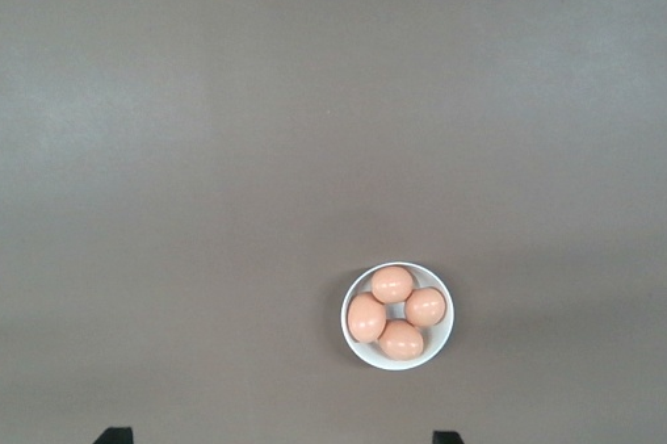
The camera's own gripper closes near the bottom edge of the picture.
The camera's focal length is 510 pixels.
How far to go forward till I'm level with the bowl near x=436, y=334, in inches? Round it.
15 in

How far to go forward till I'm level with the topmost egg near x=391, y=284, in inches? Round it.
14 in

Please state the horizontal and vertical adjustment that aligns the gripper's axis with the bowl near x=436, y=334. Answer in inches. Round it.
right 5 in, down 3 in

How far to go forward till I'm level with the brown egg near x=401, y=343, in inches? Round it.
14 in

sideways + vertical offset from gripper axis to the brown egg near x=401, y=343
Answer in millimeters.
right 98 mm, down 72 mm

